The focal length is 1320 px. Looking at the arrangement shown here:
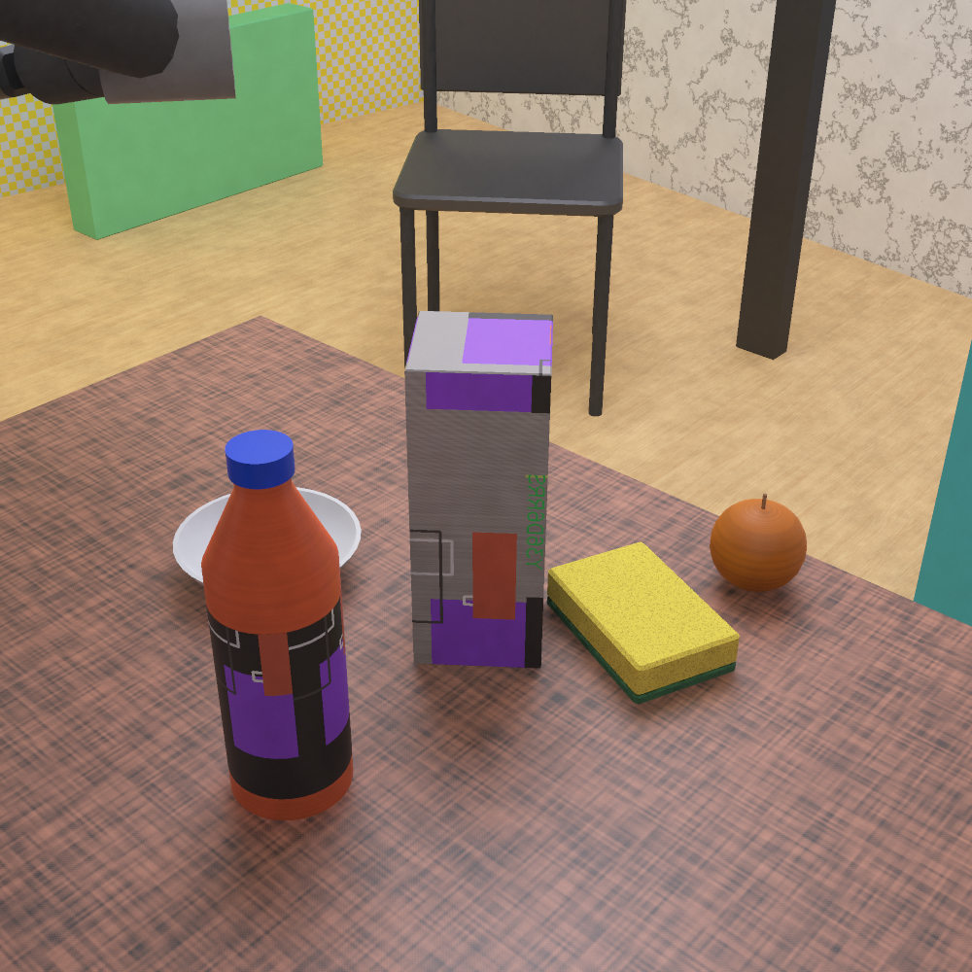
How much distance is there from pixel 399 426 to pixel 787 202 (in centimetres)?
194.5

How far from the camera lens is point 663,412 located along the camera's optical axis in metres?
2.722

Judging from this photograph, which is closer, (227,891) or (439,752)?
(227,891)

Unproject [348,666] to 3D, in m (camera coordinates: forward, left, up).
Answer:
(0.767, 0.080, -0.105)

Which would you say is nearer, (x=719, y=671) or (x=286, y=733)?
(x=286, y=733)

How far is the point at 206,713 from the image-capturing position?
0.732 metres

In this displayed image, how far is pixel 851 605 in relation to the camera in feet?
2.686

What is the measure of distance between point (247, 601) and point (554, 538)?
0.325 meters

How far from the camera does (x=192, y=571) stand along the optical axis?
815 millimetres

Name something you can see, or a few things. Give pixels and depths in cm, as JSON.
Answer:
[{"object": "box", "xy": [478, 485], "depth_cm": 70.0}]

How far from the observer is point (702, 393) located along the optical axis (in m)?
2.795

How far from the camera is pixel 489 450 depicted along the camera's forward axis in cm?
68.8

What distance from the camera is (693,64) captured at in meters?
3.630

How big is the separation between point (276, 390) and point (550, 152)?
1.784 meters

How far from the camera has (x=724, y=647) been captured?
2.457 feet

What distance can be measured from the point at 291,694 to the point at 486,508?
0.153 meters

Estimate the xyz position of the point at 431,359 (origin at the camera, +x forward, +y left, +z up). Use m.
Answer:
(0.676, 0.028, 0.065)

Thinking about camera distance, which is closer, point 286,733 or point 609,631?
point 286,733
